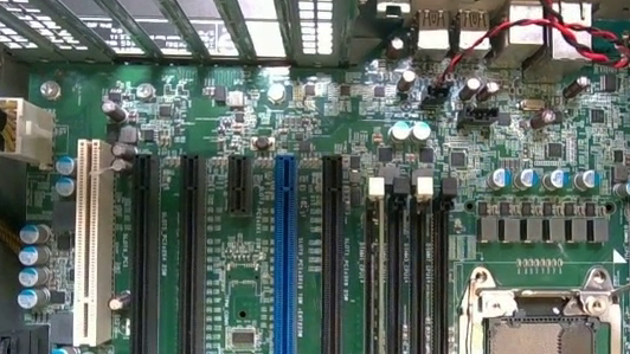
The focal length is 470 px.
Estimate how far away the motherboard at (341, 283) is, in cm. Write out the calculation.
Real size ≈ 27.3 cm
Endpoints: (26, 288), (629, 279)
Size in pixels = √((629 - 26)² + (288 - 279)²) = 603 px
Depth = focal length · real size / size in pixels = 470 · 27.3 / 603 = 21.3 cm
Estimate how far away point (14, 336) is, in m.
0.182
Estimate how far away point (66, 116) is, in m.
0.207
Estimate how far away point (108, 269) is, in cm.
20.1
